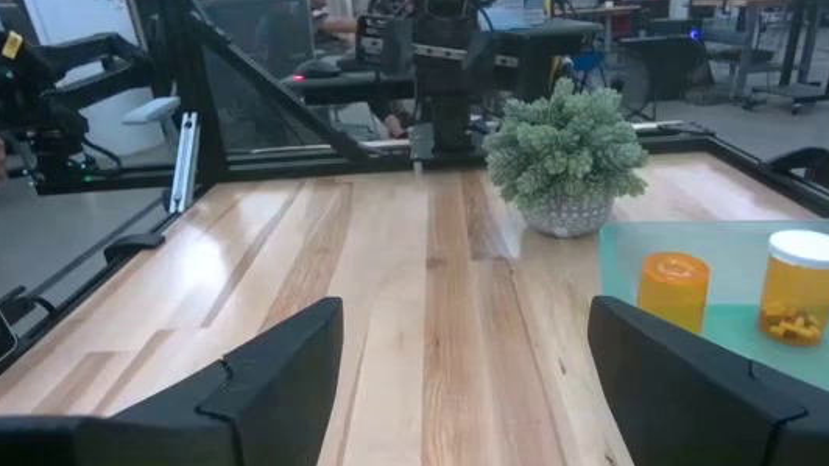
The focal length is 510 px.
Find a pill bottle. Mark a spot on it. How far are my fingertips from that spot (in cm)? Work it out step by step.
Where the fingertips would meet: pixel (467, 315), depth ≈ 10.9 cm
Pill bottle: pixel (811, 259), depth ≈ 31.8 cm
Ahead = object depth - fingertip depth = 31.8 - 10.9 = 20.9 cm
Right of the fingertips ≈ 23.8 cm
Down from the fingertips ≈ 0.1 cm
Total distance = √(ahead² + right² + down²) = √(20.9² + 23.8² + 0.1²) = 31.7 cm
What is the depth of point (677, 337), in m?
0.083
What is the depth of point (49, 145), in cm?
75.7
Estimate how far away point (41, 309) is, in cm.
48.1
